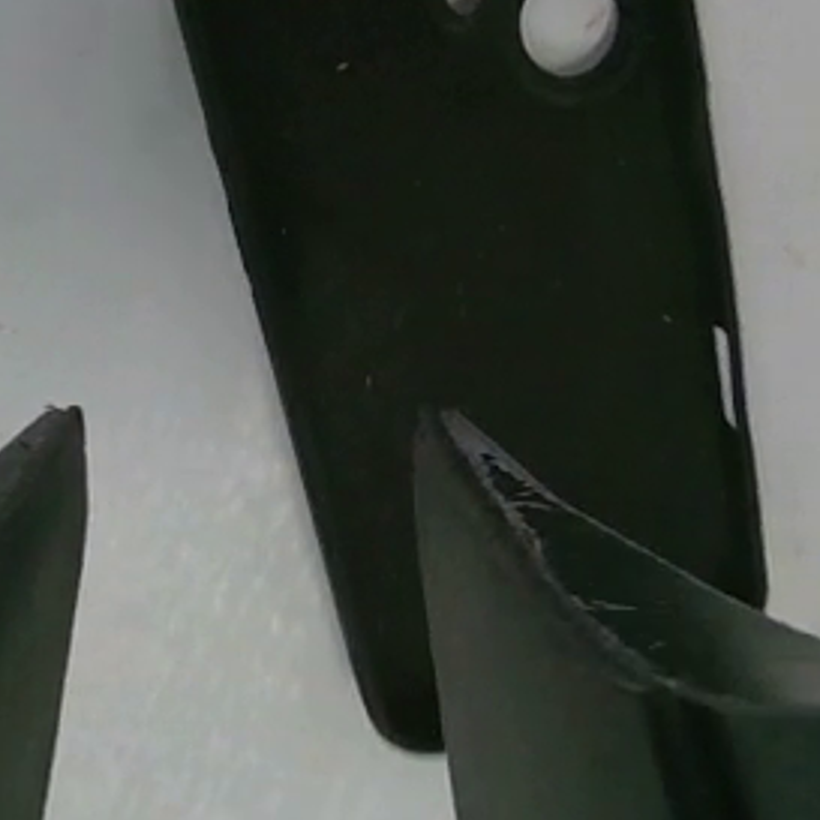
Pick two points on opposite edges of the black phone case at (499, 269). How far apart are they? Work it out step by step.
Real span ≈ 7.9 cm
Opposite edges: (266, 330), (720, 213)
Span in the image = √((720 - 266)² + (330 - 213)²) = 469 px
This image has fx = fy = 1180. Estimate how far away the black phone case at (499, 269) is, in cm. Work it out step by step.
Depth = focal length · real span / span in the image = 1180 · 7.9 / 469 = 19.9 cm
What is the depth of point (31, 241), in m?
0.181
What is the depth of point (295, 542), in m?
0.202
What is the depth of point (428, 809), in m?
0.220
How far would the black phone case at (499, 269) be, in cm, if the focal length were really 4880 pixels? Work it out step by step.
Depth = focal length · real span / span in the image = 4880 · 7.9 / 469 = 82.2 cm
